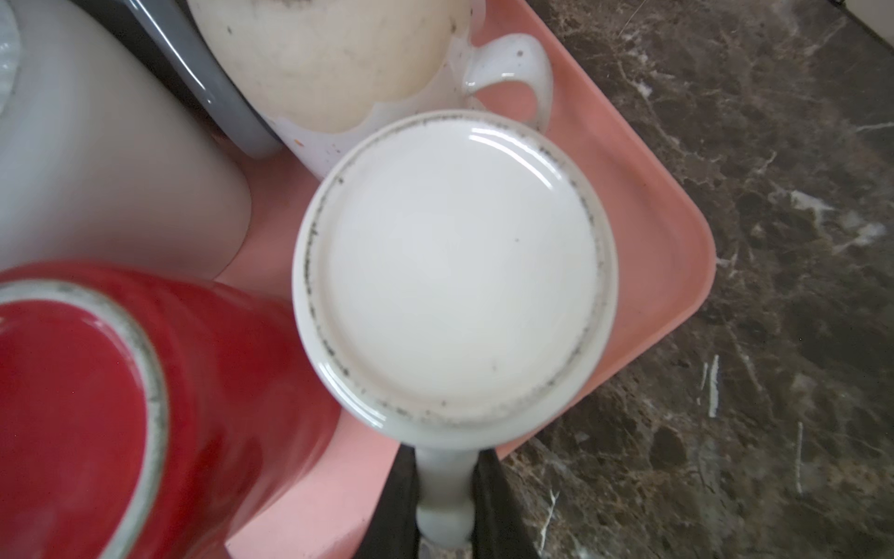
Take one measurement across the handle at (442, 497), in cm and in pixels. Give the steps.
Real size ≈ 1.2 cm
Opposite edges: (419, 496), (471, 499)
Size in pixels = √((471 − 419)² + (499 − 496)²) = 52 px
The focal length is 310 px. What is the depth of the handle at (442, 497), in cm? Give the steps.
Distance = focal length × real size ÷ size in pixels = 310 × 1.2 ÷ 52 = 7.2 cm
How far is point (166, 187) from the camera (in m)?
0.116
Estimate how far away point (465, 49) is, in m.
0.105
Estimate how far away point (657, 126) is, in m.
0.168
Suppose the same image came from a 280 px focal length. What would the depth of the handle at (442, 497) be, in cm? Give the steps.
Distance = focal length × real size ÷ size in pixels = 280 × 1.2 ÷ 52 = 6.5 cm
